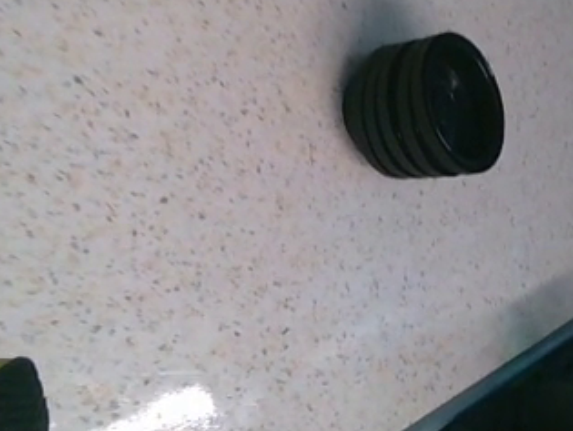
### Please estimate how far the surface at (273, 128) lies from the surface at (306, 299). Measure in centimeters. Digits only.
10.5

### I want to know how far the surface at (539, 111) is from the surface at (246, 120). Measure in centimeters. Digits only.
31.7

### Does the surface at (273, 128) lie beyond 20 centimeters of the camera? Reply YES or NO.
YES

